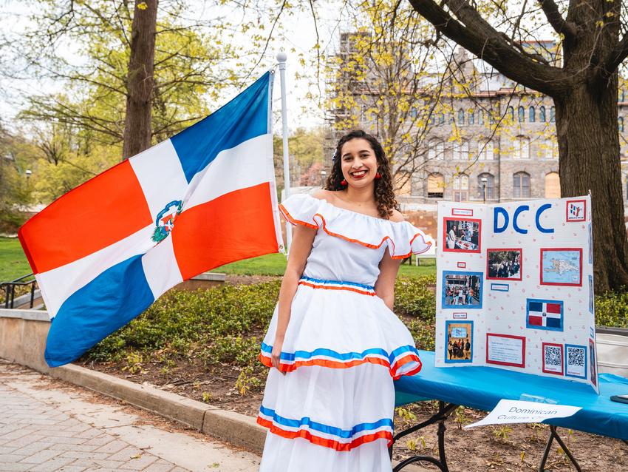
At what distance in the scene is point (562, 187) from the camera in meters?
8.61

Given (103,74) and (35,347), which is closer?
(35,347)

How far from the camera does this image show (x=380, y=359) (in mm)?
2570

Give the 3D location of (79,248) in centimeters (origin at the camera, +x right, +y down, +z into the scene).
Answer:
(-190, 10, 435)

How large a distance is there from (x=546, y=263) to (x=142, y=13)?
9459 millimetres

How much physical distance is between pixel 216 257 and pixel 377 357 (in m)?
2.47

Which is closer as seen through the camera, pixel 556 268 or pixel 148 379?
pixel 556 268

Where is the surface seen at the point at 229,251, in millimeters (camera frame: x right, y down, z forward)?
(-743, 139, 4715)

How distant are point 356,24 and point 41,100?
8.66m

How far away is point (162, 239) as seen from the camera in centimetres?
446

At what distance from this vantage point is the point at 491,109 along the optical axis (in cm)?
1045

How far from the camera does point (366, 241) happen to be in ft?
9.28

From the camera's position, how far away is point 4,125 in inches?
1173

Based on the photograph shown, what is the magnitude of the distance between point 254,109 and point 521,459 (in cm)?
346

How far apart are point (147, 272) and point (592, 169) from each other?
7.08 m

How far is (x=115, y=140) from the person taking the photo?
57.8 ft

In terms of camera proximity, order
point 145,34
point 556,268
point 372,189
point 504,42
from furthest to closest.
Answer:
point 145,34
point 504,42
point 372,189
point 556,268

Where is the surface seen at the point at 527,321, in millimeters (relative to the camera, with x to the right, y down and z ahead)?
(1056, 421, 2652)

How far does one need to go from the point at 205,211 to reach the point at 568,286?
10.1ft

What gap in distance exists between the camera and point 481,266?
284 centimetres

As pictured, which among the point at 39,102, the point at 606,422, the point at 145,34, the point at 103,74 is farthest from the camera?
the point at 103,74

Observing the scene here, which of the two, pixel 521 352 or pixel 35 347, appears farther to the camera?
pixel 35 347

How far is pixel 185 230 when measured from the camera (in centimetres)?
458
